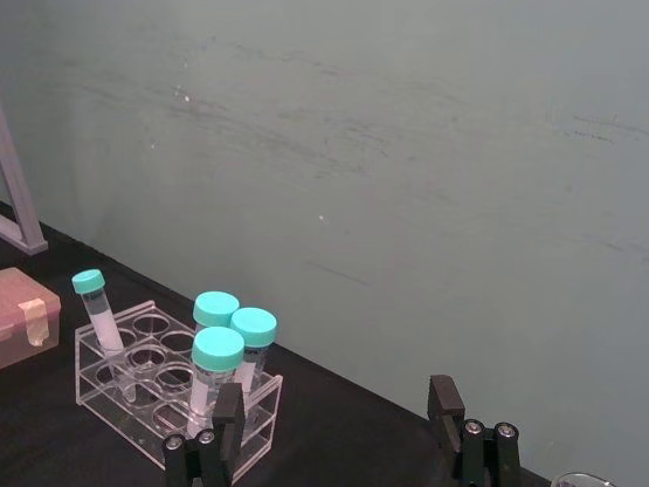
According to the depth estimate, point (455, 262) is 68.0 centimetres from the camera.
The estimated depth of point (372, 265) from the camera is 74.9 centimetres.
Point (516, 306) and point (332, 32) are 47.7 centimetres apart.
